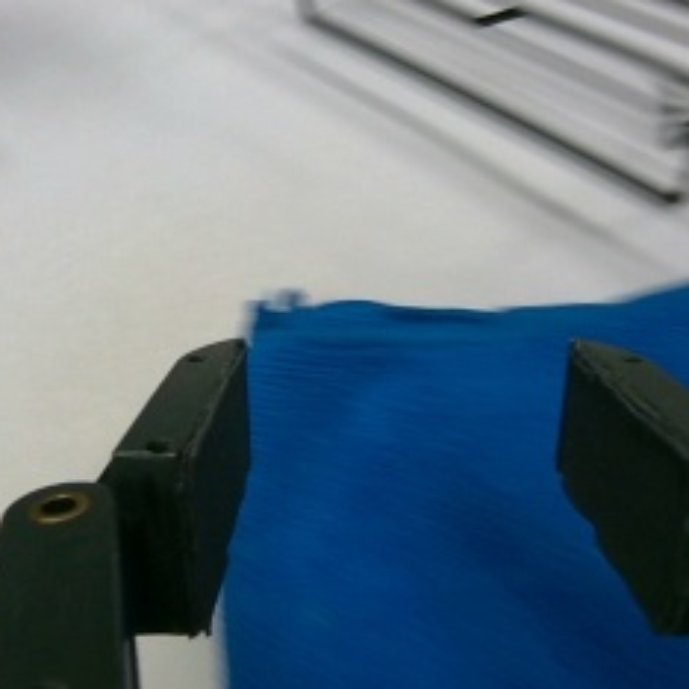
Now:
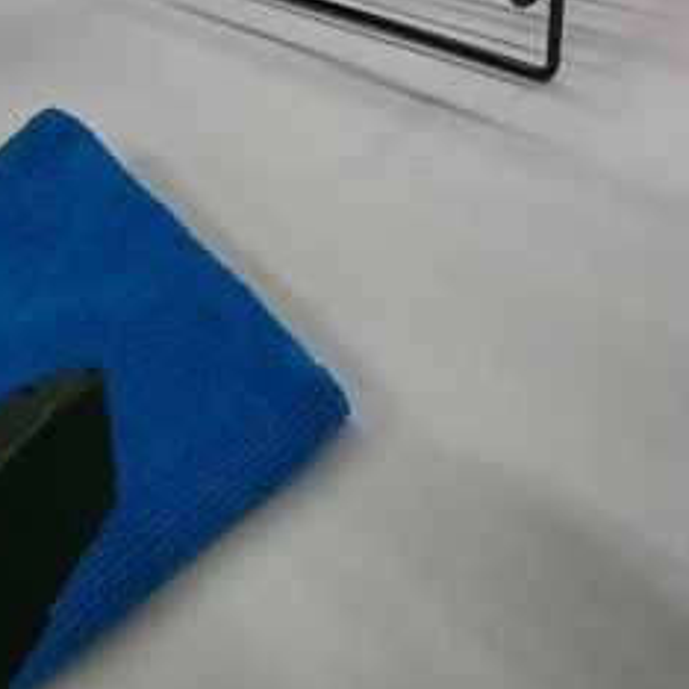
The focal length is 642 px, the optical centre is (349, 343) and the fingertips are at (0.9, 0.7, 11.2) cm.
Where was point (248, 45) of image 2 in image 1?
[378, 124]
